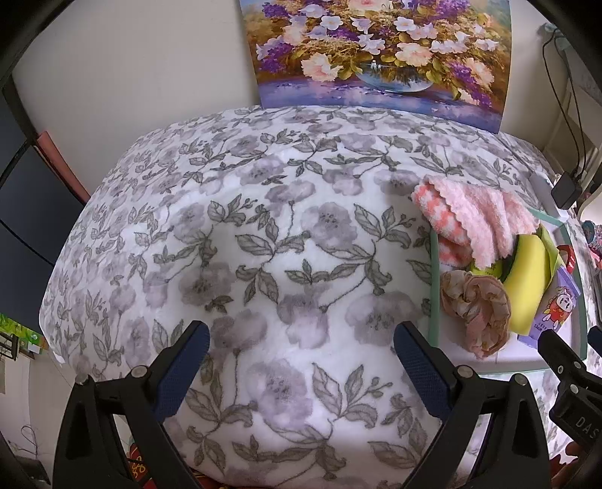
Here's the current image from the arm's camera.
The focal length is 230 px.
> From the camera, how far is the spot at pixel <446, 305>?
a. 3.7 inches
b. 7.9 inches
b
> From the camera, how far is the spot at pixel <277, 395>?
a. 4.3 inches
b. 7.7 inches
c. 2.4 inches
b
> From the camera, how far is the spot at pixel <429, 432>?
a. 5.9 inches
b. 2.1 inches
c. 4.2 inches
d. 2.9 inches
a
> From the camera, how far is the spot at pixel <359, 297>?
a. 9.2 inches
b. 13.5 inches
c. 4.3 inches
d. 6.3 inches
a
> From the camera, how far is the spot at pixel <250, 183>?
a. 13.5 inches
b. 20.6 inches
a
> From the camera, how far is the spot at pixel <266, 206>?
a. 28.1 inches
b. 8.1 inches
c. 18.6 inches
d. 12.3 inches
d
